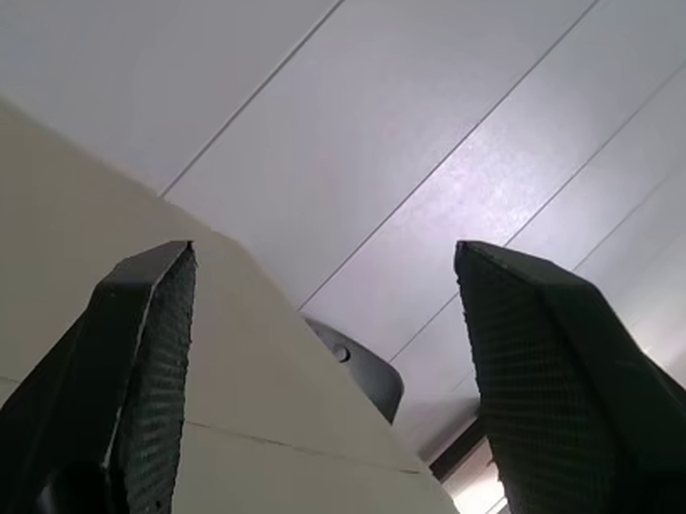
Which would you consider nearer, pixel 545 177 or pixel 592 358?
pixel 592 358

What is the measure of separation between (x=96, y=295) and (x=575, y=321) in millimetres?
55

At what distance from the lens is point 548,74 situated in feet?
3.310

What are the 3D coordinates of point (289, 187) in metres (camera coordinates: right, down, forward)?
(-0.075, -0.096, 0.908)

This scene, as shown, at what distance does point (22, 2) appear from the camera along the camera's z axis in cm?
53.5

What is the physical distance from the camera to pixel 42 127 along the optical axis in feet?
2.049

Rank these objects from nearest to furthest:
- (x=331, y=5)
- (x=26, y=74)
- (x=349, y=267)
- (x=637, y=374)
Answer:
1. (x=637, y=374)
2. (x=26, y=74)
3. (x=331, y=5)
4. (x=349, y=267)

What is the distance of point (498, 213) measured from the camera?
3.830 feet

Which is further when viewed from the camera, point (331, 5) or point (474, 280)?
point (331, 5)

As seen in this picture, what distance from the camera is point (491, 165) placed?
1.082 m

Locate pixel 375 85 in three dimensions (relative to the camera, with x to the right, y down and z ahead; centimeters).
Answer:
(4.2, -23.1, 88.2)

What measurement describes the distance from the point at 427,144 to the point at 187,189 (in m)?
0.393

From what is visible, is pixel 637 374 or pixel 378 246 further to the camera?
pixel 378 246

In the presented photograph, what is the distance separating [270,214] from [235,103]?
194mm

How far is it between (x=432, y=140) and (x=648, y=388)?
0.975 m

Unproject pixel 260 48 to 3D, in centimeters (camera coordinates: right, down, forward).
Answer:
(-9.5, -24.3, 74.7)

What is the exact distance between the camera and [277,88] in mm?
796

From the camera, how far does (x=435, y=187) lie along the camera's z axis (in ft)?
3.495

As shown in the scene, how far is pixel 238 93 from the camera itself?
2.513 feet

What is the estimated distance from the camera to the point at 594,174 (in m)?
1.183

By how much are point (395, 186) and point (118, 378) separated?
989 mm

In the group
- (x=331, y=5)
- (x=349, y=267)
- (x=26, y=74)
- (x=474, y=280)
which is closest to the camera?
(x=474, y=280)

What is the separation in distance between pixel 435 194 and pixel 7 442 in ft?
3.402
